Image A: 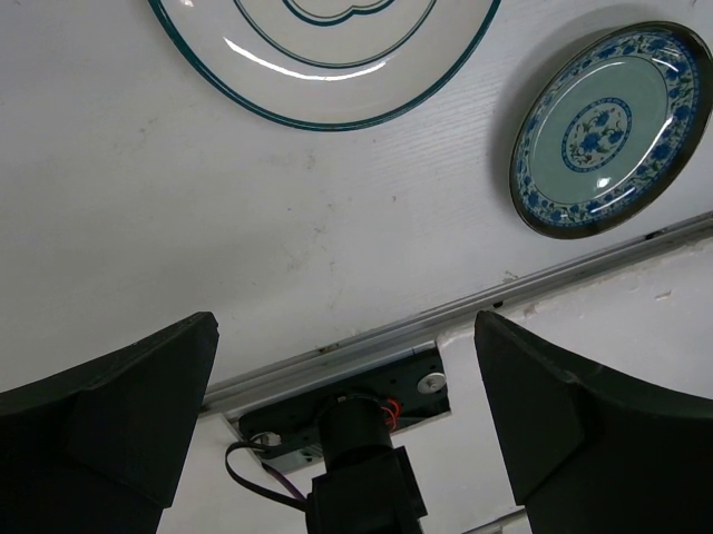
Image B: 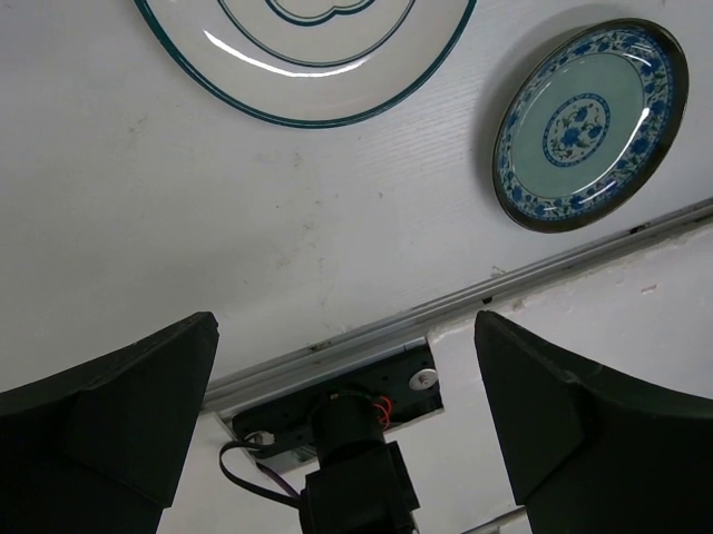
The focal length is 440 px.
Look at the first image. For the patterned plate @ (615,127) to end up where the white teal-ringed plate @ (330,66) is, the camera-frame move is 19.7 cm left, 1.0 cm up and 6.8 cm back.
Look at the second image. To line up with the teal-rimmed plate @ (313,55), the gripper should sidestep left.
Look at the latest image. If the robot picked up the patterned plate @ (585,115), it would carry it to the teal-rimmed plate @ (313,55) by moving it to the left in the frame.
